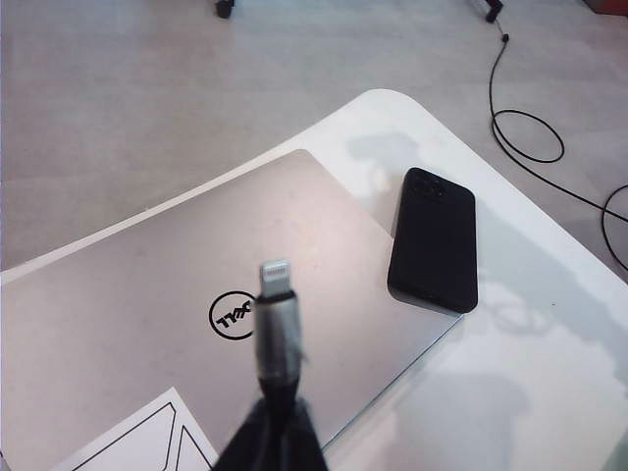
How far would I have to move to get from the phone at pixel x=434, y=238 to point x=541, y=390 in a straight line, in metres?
0.157 metres.
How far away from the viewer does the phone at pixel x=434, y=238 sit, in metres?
0.424 metres.
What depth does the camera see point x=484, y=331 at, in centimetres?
40.4 centimetres.
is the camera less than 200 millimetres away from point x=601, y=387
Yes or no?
No.
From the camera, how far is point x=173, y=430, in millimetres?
291 millimetres.
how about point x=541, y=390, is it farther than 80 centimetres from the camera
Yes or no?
No.
